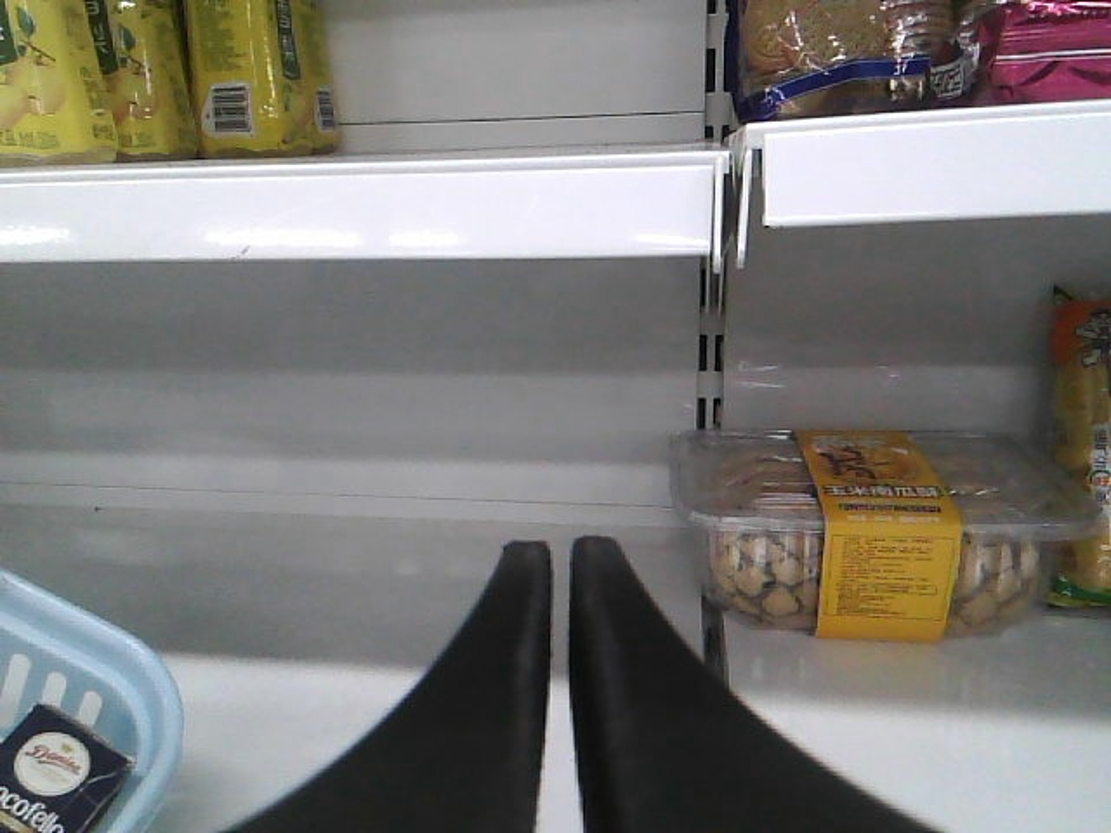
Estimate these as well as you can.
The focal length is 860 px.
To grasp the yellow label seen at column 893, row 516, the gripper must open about 7.2cm.
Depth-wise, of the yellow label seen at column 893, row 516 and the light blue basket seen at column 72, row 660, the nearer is the light blue basket.
